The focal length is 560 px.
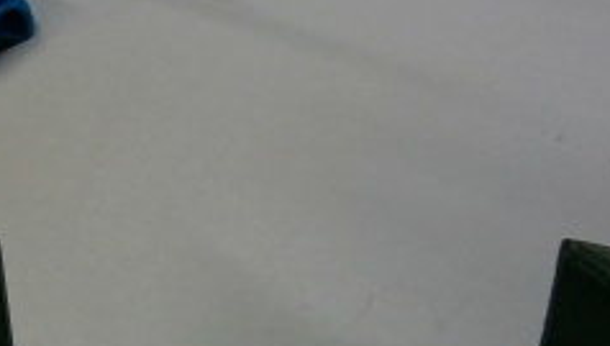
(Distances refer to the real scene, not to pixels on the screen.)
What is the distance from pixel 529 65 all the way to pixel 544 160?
0.04 metres

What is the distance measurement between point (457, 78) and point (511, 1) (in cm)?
4.9

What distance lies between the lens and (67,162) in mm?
198

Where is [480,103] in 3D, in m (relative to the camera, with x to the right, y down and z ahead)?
(0.056, -0.022, 0.196)

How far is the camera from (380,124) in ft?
0.64

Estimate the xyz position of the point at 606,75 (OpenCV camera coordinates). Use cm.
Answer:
(9.6, -3.1, 19.9)

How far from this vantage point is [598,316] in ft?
0.28

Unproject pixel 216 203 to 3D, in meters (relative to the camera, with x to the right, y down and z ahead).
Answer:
(-0.029, 0.010, 0.178)

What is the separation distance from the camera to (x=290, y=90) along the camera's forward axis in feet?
0.69

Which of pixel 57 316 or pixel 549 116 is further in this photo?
pixel 549 116

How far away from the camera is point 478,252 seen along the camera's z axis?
15.8 centimetres

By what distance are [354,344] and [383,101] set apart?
92mm

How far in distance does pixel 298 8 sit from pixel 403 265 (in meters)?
0.13

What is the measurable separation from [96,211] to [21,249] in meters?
0.03

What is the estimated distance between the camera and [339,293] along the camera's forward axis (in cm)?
15.2

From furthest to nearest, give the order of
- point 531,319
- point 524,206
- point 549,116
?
point 549,116 > point 524,206 > point 531,319

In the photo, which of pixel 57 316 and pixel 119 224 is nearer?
pixel 57 316

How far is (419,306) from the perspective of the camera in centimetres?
14.8

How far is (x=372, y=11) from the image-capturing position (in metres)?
0.24

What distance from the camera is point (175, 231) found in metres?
0.17

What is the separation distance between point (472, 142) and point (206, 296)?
9.6 cm

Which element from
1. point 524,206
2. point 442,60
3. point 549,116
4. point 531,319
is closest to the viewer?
point 531,319
